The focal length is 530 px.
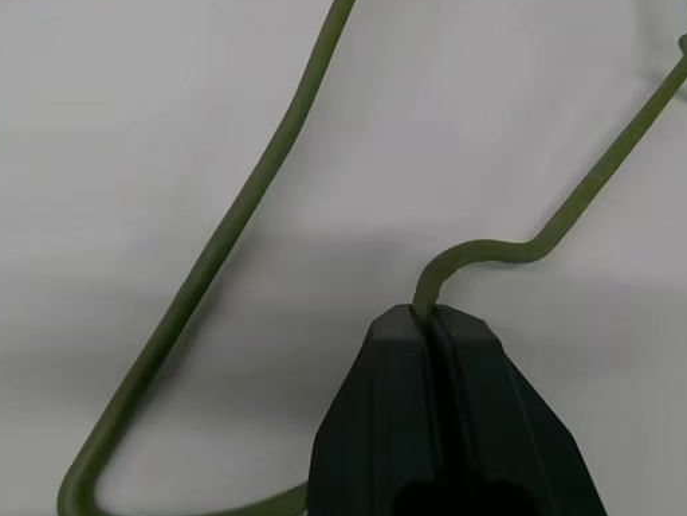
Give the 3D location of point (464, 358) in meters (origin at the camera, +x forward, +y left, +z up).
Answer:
(0.073, -0.017, -0.014)

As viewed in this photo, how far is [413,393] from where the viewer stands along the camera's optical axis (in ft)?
0.224

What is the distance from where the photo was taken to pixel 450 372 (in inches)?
2.83

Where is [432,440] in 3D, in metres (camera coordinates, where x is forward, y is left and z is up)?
(0.063, -0.011, -0.022)

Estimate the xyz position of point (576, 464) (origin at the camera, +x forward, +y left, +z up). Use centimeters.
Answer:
(6.2, -2.8, -2.5)

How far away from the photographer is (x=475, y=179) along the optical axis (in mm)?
112

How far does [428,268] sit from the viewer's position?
0.104 meters

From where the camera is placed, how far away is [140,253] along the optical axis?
97 mm

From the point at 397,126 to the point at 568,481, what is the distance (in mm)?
76

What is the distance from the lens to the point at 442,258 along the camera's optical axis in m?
0.104

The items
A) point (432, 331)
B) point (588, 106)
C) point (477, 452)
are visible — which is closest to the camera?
point (477, 452)

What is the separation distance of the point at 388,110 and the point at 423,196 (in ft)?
0.065

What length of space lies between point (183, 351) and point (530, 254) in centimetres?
7.0

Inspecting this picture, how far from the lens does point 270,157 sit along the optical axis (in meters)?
0.104

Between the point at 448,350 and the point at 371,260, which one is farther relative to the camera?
the point at 371,260

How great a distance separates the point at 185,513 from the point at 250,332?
0.102 feet

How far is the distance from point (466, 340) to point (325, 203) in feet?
0.139

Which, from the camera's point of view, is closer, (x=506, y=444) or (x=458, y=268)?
(x=506, y=444)

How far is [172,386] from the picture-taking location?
9.1 centimetres

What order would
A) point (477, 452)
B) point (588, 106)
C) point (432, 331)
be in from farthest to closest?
point (588, 106)
point (432, 331)
point (477, 452)

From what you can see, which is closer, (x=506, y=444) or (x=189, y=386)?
(x=506, y=444)

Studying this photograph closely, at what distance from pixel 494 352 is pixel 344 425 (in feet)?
0.079

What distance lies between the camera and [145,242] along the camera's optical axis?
0.098 metres
